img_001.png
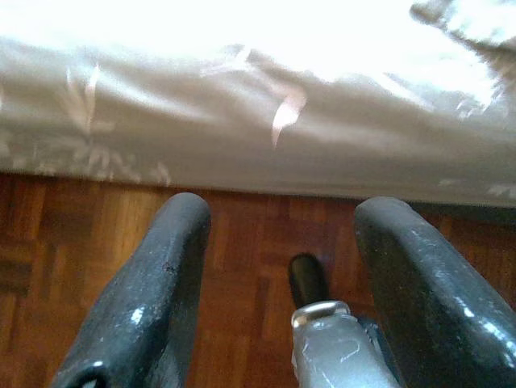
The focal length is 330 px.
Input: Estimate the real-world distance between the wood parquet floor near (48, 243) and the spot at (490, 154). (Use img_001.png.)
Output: 91.5 cm
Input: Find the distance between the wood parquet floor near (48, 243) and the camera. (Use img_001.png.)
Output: 80.2 cm
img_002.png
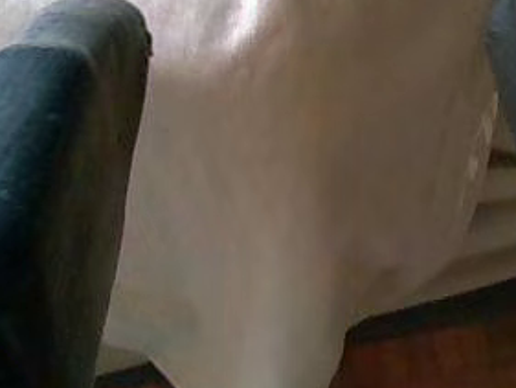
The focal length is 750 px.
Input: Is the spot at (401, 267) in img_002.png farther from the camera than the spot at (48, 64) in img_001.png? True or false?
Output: False
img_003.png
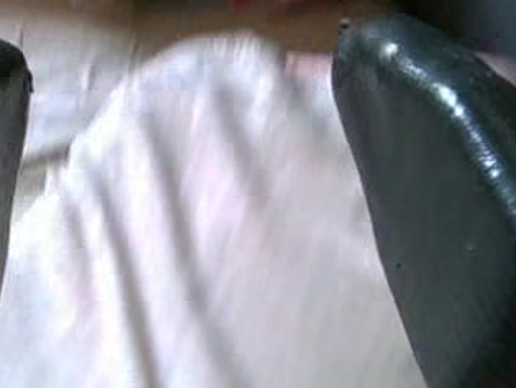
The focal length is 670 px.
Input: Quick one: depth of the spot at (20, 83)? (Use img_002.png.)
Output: 6.6 cm
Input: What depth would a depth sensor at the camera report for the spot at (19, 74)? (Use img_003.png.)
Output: 8.9 cm
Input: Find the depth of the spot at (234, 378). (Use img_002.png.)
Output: 28.8 cm
